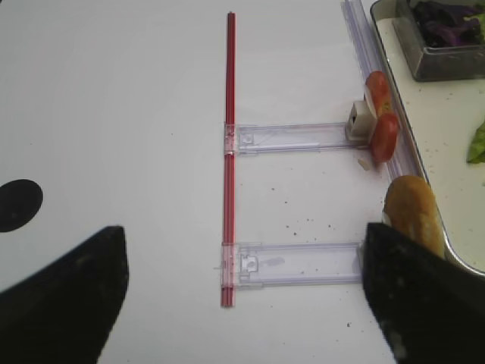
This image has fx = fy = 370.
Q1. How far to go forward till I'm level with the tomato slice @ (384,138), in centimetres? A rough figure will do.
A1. 22 cm

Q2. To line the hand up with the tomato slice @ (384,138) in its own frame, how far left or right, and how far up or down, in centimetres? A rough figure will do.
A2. right 13 cm, down 3 cm

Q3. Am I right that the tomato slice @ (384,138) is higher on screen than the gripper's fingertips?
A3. yes

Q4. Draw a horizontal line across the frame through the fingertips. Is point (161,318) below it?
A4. yes

